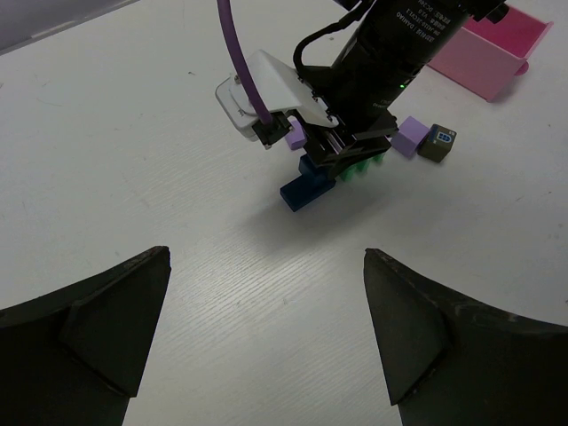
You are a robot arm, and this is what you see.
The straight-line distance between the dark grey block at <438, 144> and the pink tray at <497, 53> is 131 mm.
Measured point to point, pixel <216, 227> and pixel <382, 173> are 207 mm apart.
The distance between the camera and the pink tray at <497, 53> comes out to 407 mm.
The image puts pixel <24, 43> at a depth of 514 mm.
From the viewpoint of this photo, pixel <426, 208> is 405 mm away.
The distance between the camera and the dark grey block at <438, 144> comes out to 402 mm.
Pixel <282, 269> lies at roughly 377 mm from the camera.
